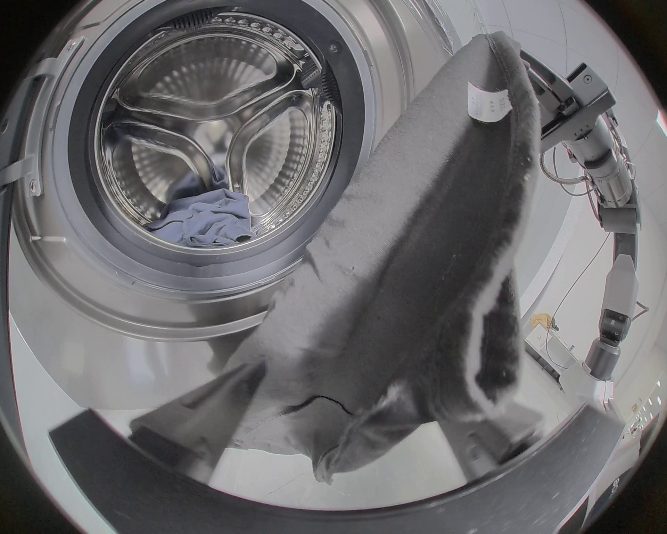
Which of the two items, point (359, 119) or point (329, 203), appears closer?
point (359, 119)

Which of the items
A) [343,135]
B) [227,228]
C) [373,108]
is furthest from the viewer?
[227,228]

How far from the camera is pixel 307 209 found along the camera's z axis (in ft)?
0.86

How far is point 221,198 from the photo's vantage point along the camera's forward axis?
0.33m

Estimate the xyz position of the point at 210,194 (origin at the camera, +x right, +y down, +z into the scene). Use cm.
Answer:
(-25.5, -15.0, 31.4)

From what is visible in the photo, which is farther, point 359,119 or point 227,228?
point 227,228

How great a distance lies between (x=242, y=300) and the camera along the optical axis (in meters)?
0.22

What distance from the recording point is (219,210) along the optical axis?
0.27 m

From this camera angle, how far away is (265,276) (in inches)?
8.40

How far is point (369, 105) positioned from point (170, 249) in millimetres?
291

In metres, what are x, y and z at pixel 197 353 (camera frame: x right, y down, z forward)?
(-0.195, 0.124, 0.204)

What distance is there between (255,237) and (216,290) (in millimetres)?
105

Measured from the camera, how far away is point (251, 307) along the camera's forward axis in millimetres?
232

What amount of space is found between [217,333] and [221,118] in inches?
15.58

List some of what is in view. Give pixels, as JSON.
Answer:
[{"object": "small white tag", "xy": [490, 102]}]

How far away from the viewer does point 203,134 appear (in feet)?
0.85

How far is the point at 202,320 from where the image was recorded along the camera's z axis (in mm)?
193

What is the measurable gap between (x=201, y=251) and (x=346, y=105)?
26.3cm
